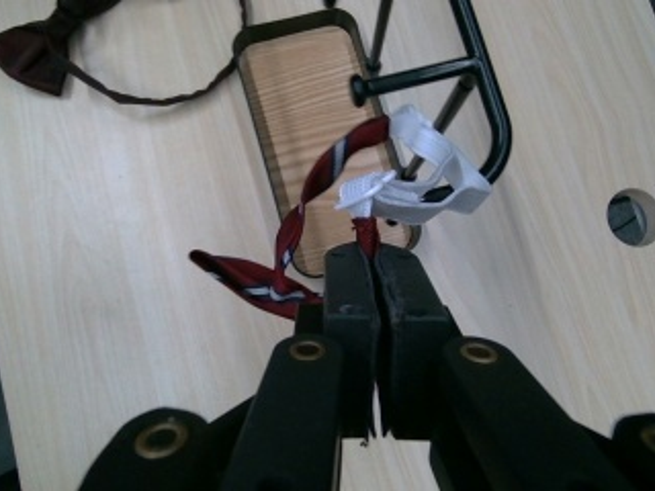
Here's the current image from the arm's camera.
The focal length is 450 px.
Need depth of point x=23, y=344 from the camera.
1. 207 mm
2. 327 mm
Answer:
2. 327 mm
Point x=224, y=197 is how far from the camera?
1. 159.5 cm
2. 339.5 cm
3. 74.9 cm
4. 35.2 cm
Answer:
4. 35.2 cm
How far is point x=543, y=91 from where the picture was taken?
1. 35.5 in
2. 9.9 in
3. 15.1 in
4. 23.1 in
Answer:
3. 15.1 in
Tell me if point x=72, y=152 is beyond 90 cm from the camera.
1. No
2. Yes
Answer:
1. No
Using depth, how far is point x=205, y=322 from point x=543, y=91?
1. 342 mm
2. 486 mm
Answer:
1. 342 mm
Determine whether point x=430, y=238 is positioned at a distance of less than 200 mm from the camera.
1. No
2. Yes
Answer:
1. No
